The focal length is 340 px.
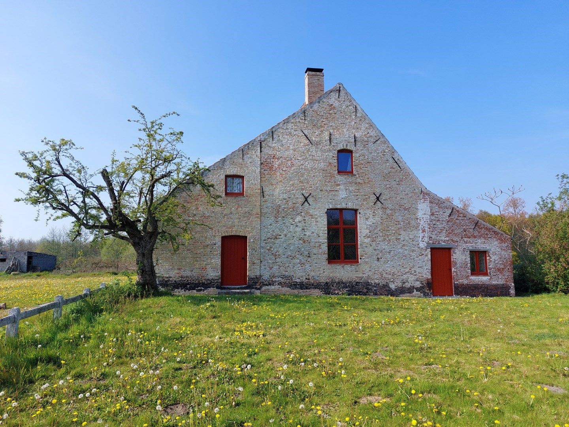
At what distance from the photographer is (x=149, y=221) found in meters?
10.5

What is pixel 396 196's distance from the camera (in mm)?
14391

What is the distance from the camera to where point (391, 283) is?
546 inches

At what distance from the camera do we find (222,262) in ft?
43.5

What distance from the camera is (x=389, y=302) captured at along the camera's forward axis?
11281 mm

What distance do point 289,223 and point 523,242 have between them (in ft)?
90.1

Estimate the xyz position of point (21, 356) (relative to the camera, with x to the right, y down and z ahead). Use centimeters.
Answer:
(-410, 223, 523)

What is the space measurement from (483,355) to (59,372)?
6.78m

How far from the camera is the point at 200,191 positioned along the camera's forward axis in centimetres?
1334

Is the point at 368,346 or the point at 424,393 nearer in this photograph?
the point at 424,393

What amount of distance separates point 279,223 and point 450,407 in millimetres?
10074

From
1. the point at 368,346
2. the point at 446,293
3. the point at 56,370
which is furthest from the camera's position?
the point at 446,293

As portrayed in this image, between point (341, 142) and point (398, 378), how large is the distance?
11173 millimetres

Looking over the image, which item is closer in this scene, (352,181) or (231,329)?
(231,329)

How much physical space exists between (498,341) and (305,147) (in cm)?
988

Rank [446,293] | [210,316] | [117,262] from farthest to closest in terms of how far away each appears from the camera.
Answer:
[117,262]
[446,293]
[210,316]

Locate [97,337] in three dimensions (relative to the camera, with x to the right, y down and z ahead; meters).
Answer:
(-3.47, 2.29, 6.20)

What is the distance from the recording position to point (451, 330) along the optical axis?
7.40m

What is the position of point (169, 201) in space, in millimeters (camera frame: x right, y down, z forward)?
(-3792, -397, 11031)

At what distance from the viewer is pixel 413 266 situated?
46.2 ft

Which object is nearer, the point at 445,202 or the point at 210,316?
the point at 210,316

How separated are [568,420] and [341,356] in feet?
9.60

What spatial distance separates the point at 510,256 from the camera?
570 inches
